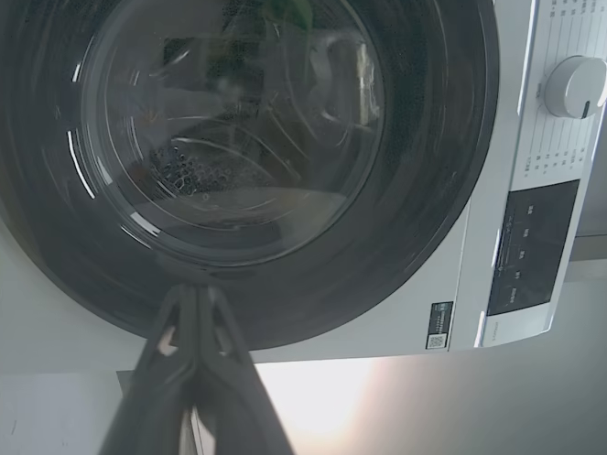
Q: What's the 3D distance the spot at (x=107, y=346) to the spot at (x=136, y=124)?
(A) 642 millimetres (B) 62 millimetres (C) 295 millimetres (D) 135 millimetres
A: (C)
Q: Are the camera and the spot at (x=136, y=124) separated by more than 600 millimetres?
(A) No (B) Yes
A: (A)
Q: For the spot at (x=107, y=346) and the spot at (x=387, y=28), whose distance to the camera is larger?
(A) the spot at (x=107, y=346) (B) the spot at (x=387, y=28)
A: (A)
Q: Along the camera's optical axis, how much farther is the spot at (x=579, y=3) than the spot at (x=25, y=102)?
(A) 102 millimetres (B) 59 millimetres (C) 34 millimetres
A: (B)
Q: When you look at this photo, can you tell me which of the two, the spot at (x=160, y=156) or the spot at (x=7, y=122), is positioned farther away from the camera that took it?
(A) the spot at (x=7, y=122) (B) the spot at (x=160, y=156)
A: (B)
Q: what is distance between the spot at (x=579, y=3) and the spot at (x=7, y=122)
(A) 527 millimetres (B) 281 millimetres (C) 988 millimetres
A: (A)
